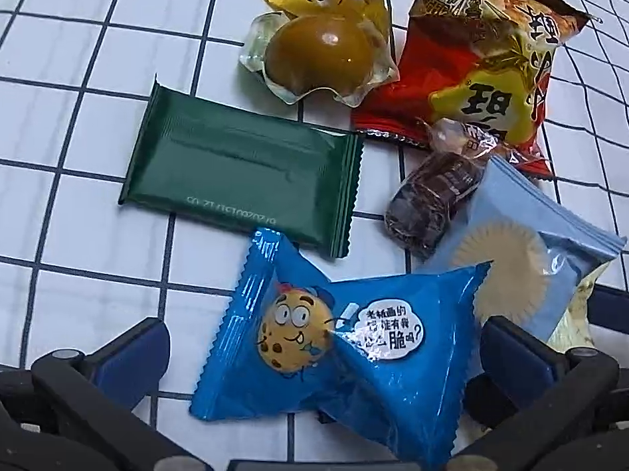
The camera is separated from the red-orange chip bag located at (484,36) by 19cm.
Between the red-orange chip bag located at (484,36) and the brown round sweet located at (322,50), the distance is 7cm.
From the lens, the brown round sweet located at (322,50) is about 20cm away.
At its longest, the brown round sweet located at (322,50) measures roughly 5cm.
